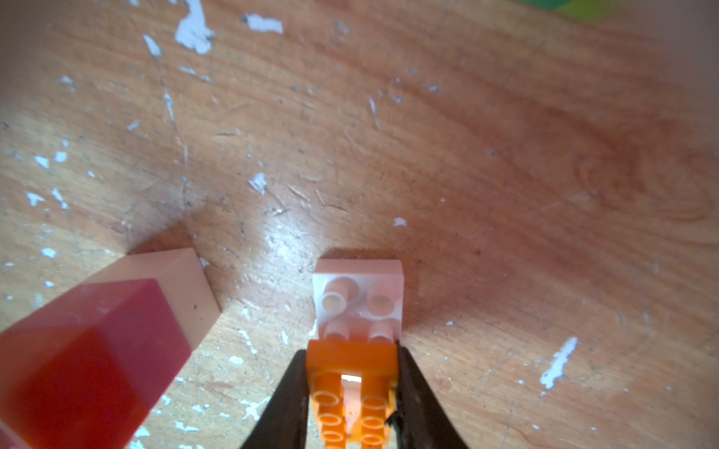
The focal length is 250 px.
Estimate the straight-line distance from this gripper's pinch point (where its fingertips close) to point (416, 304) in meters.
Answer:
0.032

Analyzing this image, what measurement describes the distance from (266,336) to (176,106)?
92mm

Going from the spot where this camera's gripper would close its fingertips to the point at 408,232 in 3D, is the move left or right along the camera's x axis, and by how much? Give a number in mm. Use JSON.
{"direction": "right", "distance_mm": 19}

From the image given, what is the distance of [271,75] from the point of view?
0.249 feet

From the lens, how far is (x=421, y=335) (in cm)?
10.6

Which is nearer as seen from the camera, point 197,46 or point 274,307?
point 197,46

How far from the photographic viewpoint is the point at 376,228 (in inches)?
3.56

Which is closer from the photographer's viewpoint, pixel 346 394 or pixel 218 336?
pixel 346 394

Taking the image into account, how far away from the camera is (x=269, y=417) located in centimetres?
6.5

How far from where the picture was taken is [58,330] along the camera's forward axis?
0.064 meters

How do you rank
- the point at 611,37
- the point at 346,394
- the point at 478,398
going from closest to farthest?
the point at 611,37 < the point at 346,394 < the point at 478,398

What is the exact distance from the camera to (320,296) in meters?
0.091

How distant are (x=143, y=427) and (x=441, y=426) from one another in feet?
0.593

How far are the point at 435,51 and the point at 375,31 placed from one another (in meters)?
0.018

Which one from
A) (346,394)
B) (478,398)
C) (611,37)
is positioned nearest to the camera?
(611,37)

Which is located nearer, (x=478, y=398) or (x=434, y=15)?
(x=434, y=15)

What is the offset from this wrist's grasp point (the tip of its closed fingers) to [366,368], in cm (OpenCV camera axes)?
(0.4, -0.5, -1.4)

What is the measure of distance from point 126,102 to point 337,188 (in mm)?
73

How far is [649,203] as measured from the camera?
0.080 metres

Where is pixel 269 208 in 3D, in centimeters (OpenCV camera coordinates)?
(-3.0, -0.3, 9.1)

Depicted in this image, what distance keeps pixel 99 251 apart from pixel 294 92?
104 mm

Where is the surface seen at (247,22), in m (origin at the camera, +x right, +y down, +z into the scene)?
(-0.030, -0.052, 0.071)

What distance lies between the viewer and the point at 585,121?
0.240 feet

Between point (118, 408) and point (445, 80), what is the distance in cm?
12.2

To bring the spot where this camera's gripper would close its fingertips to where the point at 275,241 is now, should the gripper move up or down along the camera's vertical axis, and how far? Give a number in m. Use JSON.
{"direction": "up", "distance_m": 0.043}

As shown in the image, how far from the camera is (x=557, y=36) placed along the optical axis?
0.219ft

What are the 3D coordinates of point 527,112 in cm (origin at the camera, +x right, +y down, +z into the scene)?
(5.1, -2.9, 7.3)
